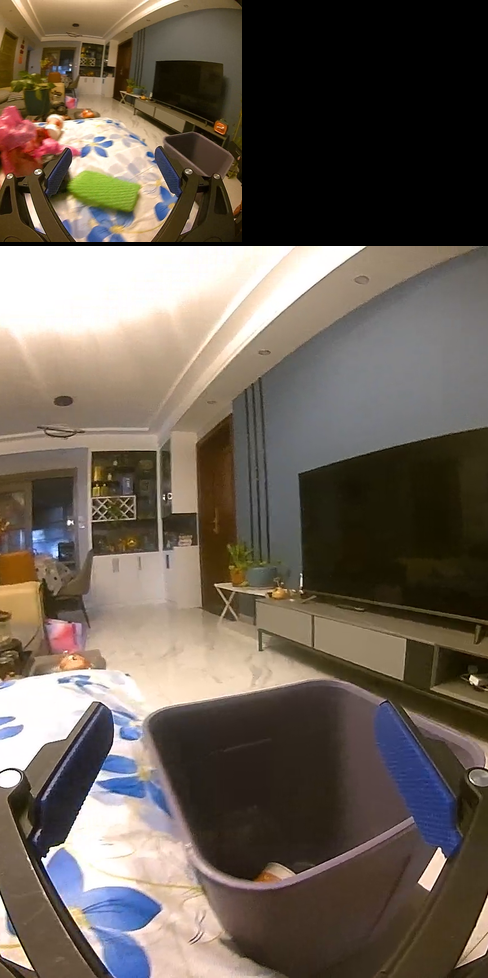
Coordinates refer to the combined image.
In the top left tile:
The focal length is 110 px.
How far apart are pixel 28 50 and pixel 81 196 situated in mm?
5462

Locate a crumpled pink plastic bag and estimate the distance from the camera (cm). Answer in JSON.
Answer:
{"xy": [16, 130], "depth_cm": 14.3}

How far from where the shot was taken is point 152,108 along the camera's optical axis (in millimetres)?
2028

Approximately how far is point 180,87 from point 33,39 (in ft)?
16.936

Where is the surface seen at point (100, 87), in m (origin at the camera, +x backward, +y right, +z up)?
(-4.970, -0.910, 1.515)

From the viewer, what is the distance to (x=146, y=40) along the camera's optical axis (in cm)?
246.2

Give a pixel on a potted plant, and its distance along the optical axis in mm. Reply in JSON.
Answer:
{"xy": [36, 93], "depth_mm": 433}

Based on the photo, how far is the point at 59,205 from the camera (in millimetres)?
141

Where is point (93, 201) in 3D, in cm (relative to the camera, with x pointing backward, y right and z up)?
(-15.0, -4.3, -13.4)

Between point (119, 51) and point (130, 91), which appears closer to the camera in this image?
point (130, 91)

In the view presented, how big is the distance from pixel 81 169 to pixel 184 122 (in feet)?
5.020

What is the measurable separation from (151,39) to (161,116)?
6.786 feet

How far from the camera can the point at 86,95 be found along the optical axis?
4.390 meters

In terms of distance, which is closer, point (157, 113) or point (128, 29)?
point (157, 113)

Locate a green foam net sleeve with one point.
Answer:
(104, 190)

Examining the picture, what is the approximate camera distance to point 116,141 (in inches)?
13.37

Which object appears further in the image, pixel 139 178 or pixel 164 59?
pixel 164 59

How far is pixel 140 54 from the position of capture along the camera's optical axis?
2.815m

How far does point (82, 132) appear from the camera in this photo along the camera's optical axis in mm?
384

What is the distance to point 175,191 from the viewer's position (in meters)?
0.063
